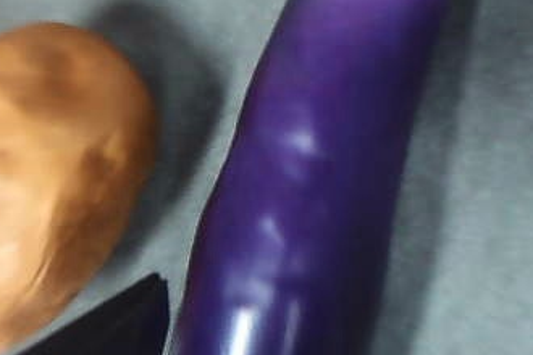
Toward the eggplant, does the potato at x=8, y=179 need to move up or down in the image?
down
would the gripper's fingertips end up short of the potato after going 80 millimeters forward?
no
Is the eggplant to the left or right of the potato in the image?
right
